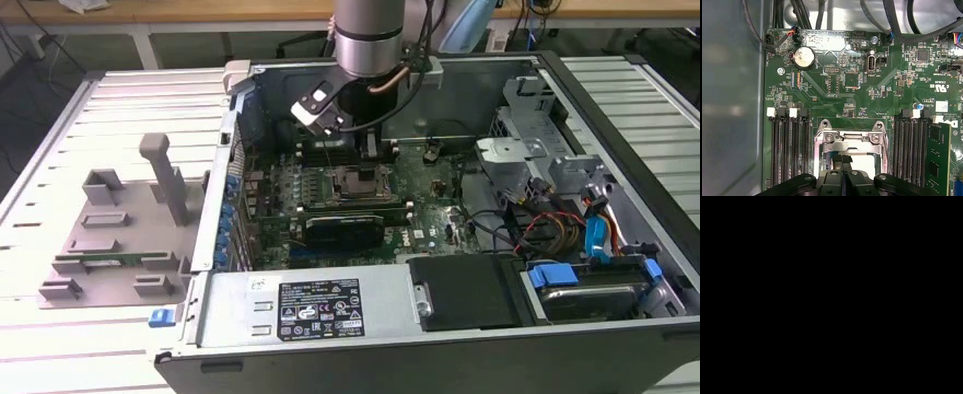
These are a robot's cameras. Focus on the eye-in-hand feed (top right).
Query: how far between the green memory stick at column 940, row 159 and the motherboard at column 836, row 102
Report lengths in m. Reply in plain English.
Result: Going straight from the green memory stick at column 940, row 159 to the motherboard at column 836, row 102 covers 0.109 metres.
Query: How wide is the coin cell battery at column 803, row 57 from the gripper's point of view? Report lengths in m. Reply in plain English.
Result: The physical width of the coin cell battery at column 803, row 57 comes out to 0.023 metres.
